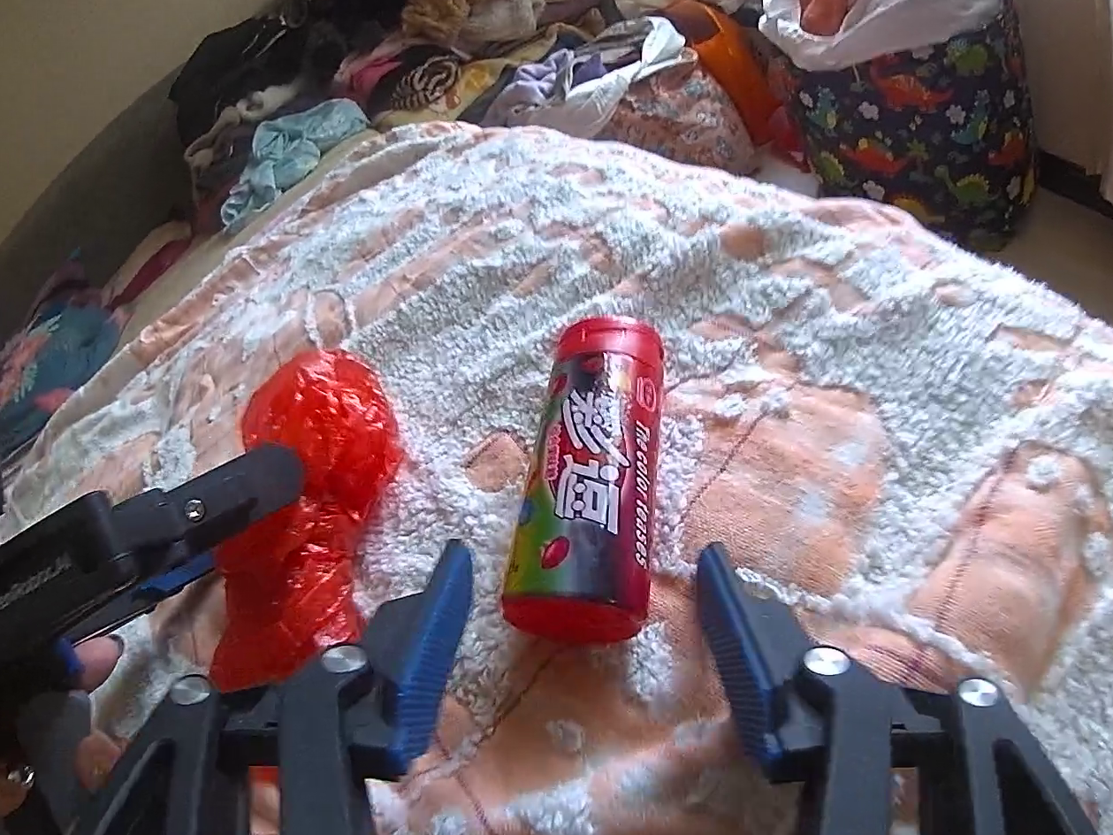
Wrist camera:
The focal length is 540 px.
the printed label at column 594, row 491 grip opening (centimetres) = 3.0
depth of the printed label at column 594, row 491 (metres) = 0.126
